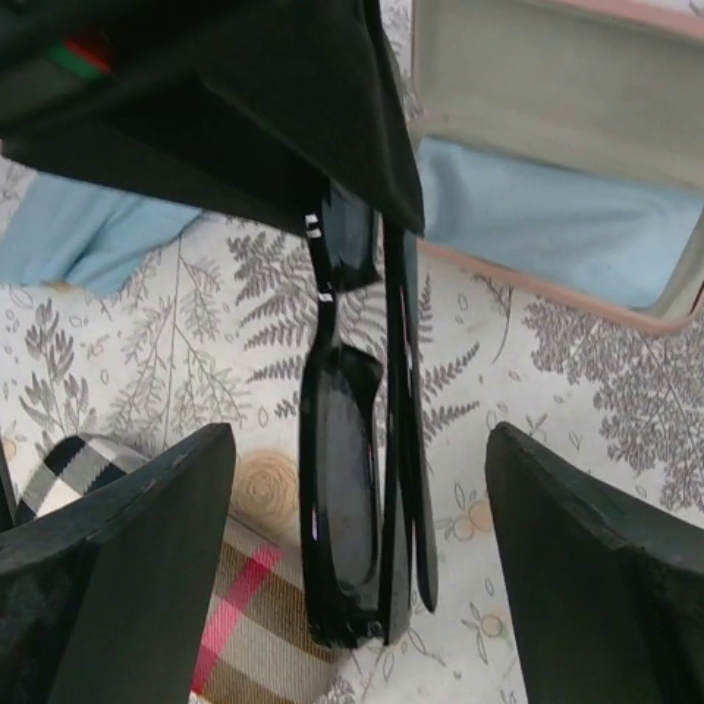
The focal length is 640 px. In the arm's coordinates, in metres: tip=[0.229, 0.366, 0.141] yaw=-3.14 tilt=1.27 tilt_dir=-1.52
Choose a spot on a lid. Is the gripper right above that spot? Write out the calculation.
Lid: at (624, 88)
Going straight down, the gripper lands at: (356, 437)
Offset right in the image ≈ 0.100 m
Offset up in the image ≈ 0.167 m
Image right, in the arm's axes = (cos(yaw), sin(yaw)) = (cos(-3.14), sin(-3.14)) = (-1.000, -0.002)
Image up, in the arm's axes = (-sin(yaw), cos(yaw)) = (0.002, -1.000)
Move = offset right × image right + offset up × image up = 0.100 × (-1.000, -0.002) + 0.167 × (0.002, -1.000) = (-0.100, -0.167) m
Target = tip + move = (0.229, 0.366) + (-0.100, -0.167) = (0.129, 0.199) m
Length of the move = √((-0.100)² + (-0.167)²) = 0.195 m
Lined up (within 0.02 m)? 0.195 ≥ 0.02, so no
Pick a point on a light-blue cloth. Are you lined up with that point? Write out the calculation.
Light-blue cloth: at (588, 231)
Going straight down, the gripper lands at: (356, 437)
Offset right in the image ≈ 0.085 m
Offset up in the image ≈ 0.123 m
Image right, in the arm's axes = (cos(yaw), sin(yaw)) = (cos(-3.14), sin(-3.14)) = (-1.000, -0.002)
Image up, in the arm's axes = (-sin(yaw), cos(yaw)) = (0.002, -1.000)
Move = offset right × image right + offset up × image up = 0.085 × (-1.000, -0.002) + 0.123 × (0.002, -1.000) = (-0.085, -0.123) m
Target = tip + move = (0.229, 0.366) + (-0.085, -0.123) = (0.144, 0.243) m
Length of the move = √((-0.085)² + (-0.123)²) = 0.150 m
Lined up (within 0.02 m)? 0.150 ≥ 0.02, so no
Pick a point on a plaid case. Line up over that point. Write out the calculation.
Plaid case: at (264, 666)
Going straight down, the gripper lands at: (356, 437)
Offset right in the image ≈ -0.053 m
Offset up in the image ≈ -0.056 m
Image right, in the arm's axes = (cos(yaw), sin(yaw)) = (cos(-3.14), sin(-3.14)) = (-1.000, -0.002)
Image up, in the arm's axes = (-sin(yaw), cos(yaw)) = (0.002, -1.000)
Move = offset right × image right + offset up × image up = -0.053 × (-1.000, -0.002) + (-0.056) × (0.002, -1.000) = (0.053, 0.056) m
Target = tip + move = (0.229, 0.366) + (0.053, 0.056) = (0.282, 0.422) m
Length of the move = √(0.053² + 0.056²) = 0.077 m
Already lined up (within 0.02 m)? 0.077 ≥ 0.02, so no
